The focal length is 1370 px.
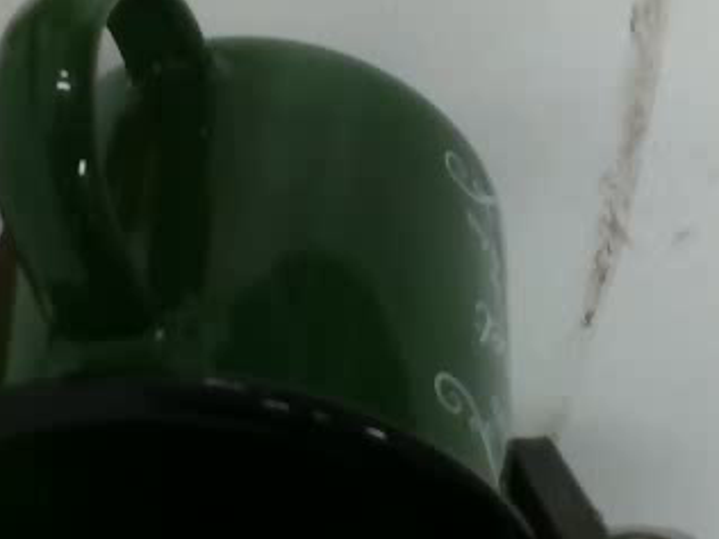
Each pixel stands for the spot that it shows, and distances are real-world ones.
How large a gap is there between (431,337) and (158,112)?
0.046 meters

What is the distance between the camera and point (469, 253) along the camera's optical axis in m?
0.191

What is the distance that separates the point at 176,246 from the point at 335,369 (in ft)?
0.077

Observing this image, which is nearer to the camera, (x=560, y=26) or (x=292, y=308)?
(x=292, y=308)

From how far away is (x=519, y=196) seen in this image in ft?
0.840

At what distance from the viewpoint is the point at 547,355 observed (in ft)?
0.846

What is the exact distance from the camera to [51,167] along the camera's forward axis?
131 millimetres

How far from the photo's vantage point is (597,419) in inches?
10.16

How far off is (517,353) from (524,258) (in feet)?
0.058

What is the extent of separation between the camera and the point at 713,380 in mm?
255

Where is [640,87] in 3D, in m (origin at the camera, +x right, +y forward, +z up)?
(0.050, 0.254, 0.032)

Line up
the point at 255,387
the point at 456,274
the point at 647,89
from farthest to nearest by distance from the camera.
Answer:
the point at 647,89 > the point at 456,274 > the point at 255,387

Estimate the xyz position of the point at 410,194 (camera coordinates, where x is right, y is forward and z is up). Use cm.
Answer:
(0.7, 18.3, 1.0)

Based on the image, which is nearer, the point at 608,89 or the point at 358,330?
the point at 358,330

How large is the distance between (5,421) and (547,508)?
69 millimetres

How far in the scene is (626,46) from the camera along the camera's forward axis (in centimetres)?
25.5

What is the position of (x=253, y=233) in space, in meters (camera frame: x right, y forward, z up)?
(-0.012, 0.159, 0.004)

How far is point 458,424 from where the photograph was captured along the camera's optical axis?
6.18 inches

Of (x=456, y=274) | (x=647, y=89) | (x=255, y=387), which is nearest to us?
(x=255, y=387)

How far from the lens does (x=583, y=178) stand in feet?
0.840

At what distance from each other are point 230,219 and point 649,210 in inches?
4.61

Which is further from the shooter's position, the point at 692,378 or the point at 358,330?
the point at 692,378

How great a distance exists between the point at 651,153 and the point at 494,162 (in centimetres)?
2.8
